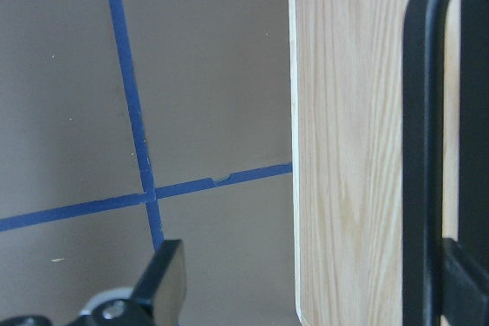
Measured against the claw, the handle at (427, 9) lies right.
